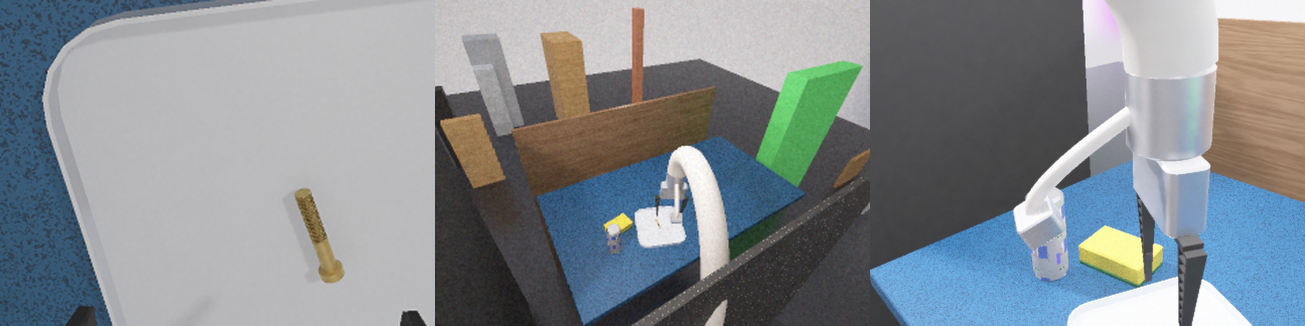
**What distance separates the tray located at (x=328, y=118) from the camera? Report lengths in cm.**
22.4

**From this vantage point, how far off is the surface at (x=127, y=264)? Report lengths in cm.**
26.2

**Let me know whether the bolt located at (x=319, y=238) is farther from the camera than 60 cm. Write 1 for yes and 0 for no.**
0

